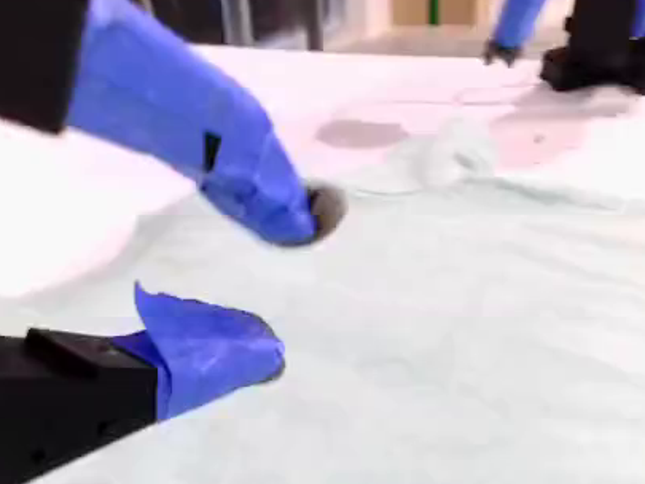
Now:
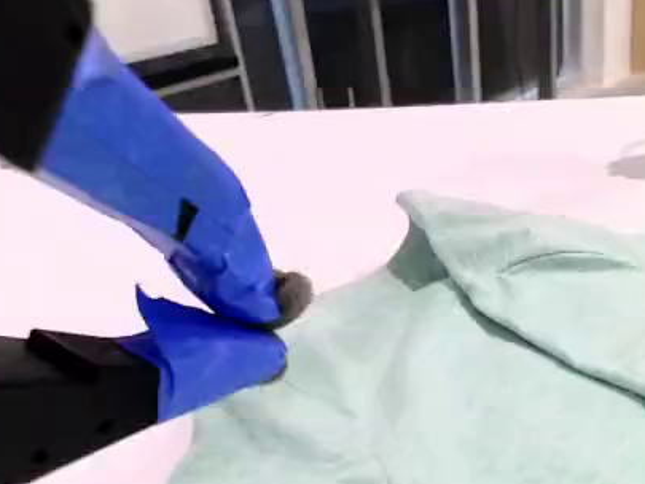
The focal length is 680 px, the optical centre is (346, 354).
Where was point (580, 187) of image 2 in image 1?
[310, 140]
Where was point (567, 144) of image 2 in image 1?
[302, 99]
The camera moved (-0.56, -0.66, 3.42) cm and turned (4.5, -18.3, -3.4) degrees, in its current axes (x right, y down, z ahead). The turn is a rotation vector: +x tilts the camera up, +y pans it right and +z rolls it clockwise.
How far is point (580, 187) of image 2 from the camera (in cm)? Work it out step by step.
In image 1: (310, 140)
Lens distortion: too large to triangulate
Estimated depth ~ 32.0 cm
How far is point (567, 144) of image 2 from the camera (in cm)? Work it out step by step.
In image 1: (302, 99)
Lens distortion: too large to triangulate
Estimated depth ~ 39.4 cm
